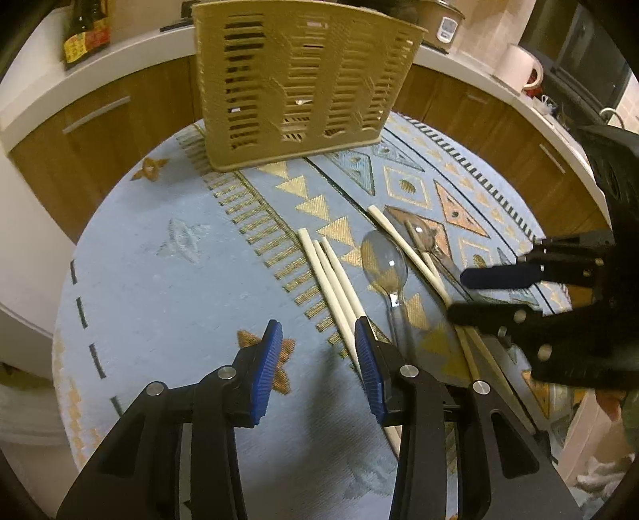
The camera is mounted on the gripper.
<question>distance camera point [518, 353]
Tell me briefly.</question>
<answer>In camera coordinates, point [518, 353] has a depth of 16.5 cm.</answer>
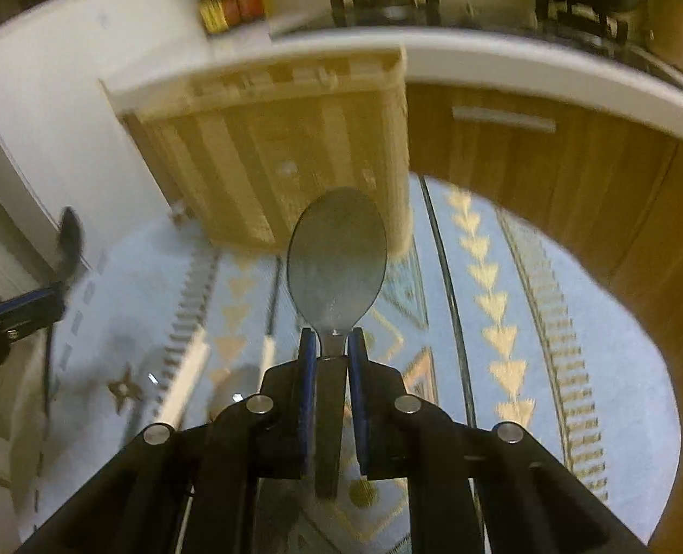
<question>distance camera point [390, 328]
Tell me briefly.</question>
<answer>In camera coordinates, point [390, 328] has a depth of 22.8 cm.</answer>
